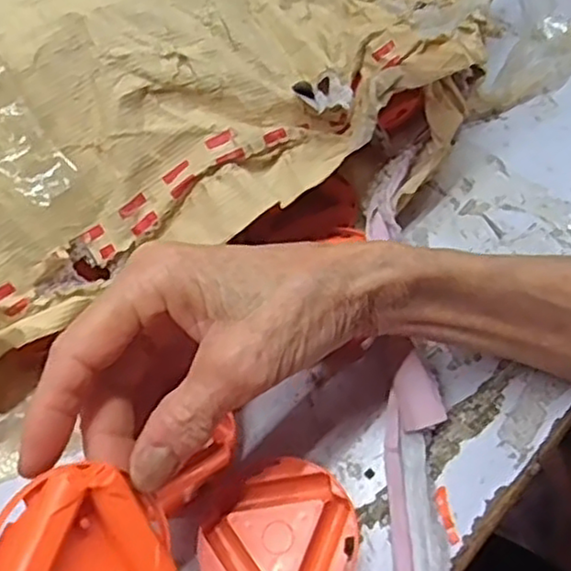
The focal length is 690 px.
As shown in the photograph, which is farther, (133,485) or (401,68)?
(401,68)

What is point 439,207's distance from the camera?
14.99 inches

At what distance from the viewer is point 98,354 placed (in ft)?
0.803

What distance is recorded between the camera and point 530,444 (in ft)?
1.009

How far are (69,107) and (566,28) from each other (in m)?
0.327

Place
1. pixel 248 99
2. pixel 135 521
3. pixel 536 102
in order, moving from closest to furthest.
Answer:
pixel 135 521 < pixel 248 99 < pixel 536 102

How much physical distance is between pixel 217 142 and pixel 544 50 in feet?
0.805

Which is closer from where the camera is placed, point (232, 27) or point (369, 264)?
point (369, 264)

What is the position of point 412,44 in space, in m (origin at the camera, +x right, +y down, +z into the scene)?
(0.061, -0.117, 0.324)

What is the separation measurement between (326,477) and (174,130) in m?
0.164

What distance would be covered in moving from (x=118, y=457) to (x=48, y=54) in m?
0.167

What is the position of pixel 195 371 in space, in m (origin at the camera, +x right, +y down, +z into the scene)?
(-0.032, 0.030, 0.250)

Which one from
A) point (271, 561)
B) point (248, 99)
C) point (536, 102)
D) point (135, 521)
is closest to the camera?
point (135, 521)

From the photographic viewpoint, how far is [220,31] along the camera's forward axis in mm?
317

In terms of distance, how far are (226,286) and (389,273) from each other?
0.062m

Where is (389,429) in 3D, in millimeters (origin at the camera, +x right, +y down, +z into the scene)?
(47, 64, 313)

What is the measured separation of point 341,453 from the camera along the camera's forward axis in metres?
0.316

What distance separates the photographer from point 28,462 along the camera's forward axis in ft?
0.797

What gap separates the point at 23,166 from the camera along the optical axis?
0.286 meters

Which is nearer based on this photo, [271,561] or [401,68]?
[271,561]

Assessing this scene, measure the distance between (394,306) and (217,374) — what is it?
75mm

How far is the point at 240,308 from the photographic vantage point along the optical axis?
24.5 cm

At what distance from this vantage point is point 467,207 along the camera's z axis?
0.379m
